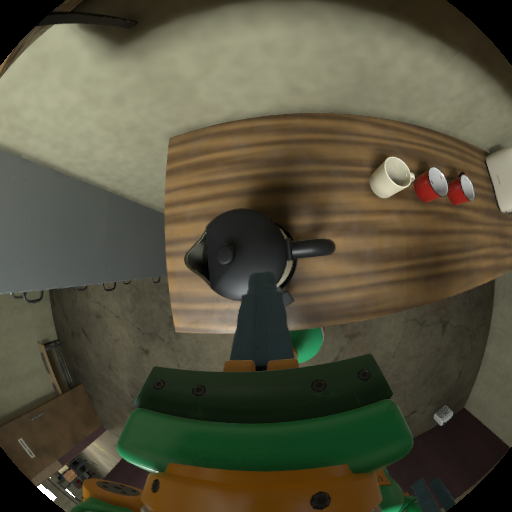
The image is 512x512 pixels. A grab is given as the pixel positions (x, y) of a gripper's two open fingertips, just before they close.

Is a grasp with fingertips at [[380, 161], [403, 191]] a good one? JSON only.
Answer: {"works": true}

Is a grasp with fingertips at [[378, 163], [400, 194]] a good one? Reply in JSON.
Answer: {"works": true}

